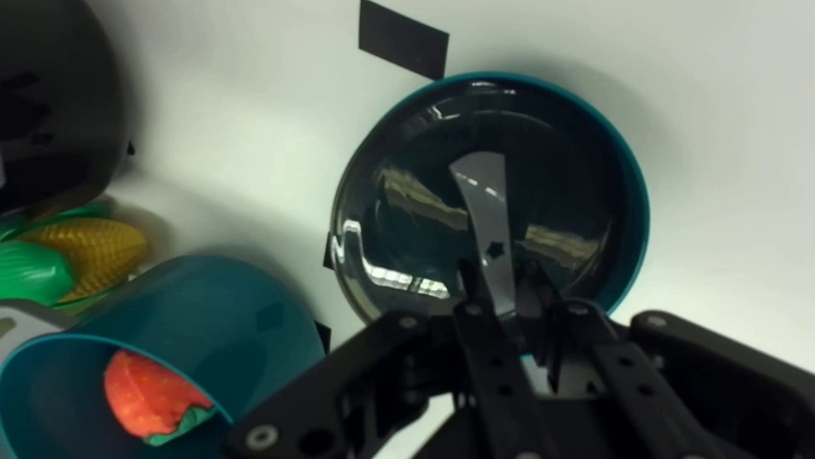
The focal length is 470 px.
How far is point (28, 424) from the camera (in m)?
0.20
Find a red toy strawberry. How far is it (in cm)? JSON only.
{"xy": [153, 396], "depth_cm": 21.4}
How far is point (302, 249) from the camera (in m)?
0.22
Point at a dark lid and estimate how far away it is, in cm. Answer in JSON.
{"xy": [424, 248], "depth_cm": 17.7}
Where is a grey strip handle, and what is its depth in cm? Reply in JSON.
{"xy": [488, 204], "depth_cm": 16.3}
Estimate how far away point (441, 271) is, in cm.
17.9
